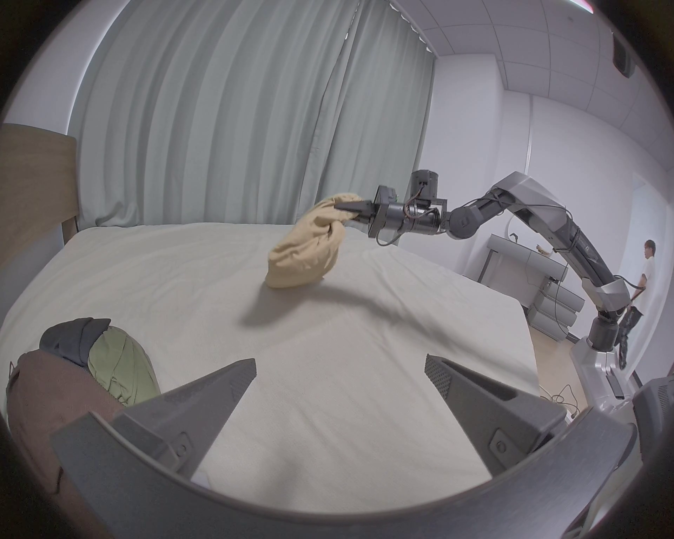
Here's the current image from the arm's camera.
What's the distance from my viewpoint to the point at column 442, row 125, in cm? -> Looks like 153.1cm.
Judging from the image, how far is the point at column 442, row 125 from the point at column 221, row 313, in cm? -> I get 252.8cm.
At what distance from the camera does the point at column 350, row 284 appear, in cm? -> I'd estimate 55.4cm.
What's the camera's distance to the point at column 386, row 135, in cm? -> The point at column 386, row 135 sits about 140.2cm away.
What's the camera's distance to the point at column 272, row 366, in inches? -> 9.6in.
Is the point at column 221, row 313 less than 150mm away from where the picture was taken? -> No
